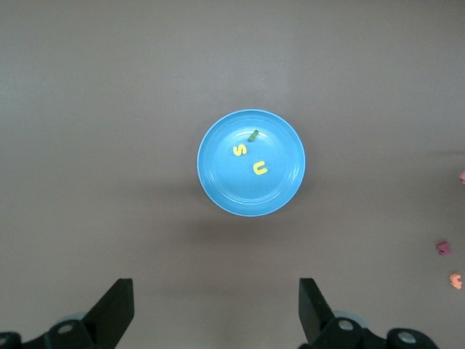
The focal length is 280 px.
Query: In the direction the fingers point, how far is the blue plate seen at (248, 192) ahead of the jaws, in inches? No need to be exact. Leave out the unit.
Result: 15
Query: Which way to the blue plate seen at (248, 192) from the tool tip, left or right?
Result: right
